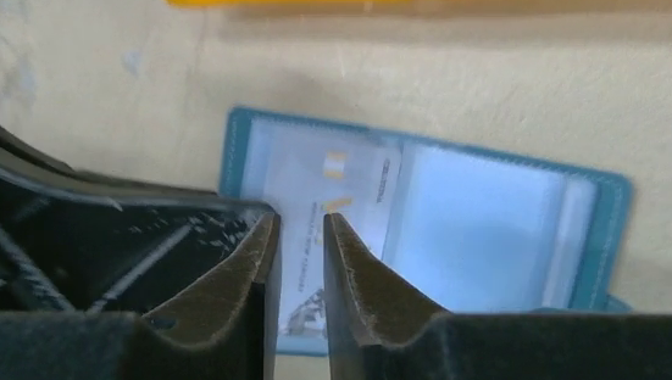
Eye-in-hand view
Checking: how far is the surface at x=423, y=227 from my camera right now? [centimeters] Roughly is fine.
22 cm

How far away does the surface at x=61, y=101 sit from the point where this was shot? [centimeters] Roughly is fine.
33 cm

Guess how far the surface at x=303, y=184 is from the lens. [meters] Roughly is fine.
0.23 m

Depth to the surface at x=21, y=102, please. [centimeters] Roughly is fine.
35 cm

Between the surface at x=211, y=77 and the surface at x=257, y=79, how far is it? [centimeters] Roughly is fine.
3 cm

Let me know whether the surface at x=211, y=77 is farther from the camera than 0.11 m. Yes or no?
yes

